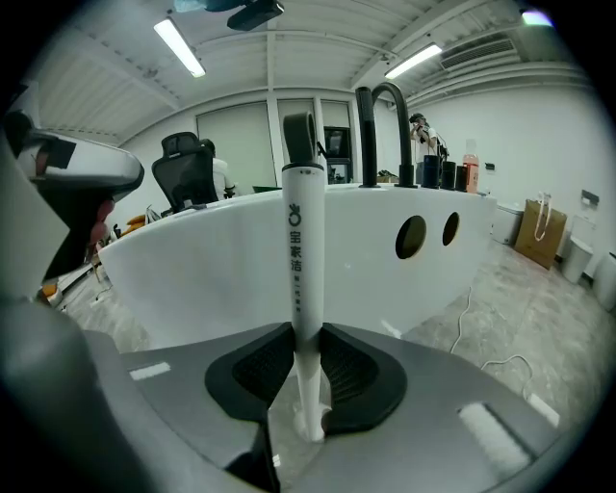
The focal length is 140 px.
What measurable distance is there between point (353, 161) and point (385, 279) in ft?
11.360

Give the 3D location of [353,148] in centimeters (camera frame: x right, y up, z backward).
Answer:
(101.9, 225.8, -280.6)

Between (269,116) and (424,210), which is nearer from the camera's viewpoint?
(424,210)

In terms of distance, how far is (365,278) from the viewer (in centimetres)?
28.7

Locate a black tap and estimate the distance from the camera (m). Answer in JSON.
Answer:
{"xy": [367, 120], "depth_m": 0.188}

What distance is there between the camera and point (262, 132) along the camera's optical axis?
243.8cm

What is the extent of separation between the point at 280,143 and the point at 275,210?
124.10 inches

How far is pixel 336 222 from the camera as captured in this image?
22.4cm

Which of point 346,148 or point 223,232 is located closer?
point 223,232

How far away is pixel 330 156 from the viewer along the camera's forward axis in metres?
2.910

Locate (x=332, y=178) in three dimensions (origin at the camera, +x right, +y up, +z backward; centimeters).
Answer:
(55.6, 162.2, -312.0)

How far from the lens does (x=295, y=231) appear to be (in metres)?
0.082

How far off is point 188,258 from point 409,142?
459 millimetres

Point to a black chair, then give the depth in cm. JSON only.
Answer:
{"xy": [188, 169], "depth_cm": 78.4}

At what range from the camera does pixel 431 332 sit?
459mm

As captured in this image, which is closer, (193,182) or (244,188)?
(193,182)

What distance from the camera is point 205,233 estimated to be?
180 millimetres

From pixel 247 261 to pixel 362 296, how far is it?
25.0 cm

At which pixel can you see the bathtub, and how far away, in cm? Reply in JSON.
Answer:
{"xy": [222, 261], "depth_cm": 20.0}

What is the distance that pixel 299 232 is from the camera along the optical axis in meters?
0.082
